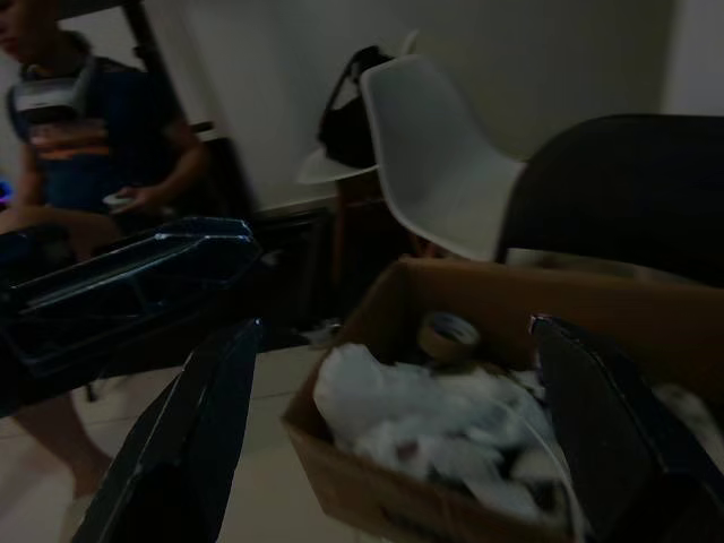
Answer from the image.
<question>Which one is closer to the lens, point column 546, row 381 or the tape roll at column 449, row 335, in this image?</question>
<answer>point column 546, row 381</answer>
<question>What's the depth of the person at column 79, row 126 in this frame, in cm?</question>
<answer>roughly 112.7cm</answer>
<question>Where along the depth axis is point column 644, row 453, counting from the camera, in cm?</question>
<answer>roughly 6.8cm</answer>
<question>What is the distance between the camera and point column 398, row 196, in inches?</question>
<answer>roughly 42.7in</answer>
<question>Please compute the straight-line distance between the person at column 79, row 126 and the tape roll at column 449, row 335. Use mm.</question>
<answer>roughly 1053mm</answer>
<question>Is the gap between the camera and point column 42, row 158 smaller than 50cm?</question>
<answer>no</answer>
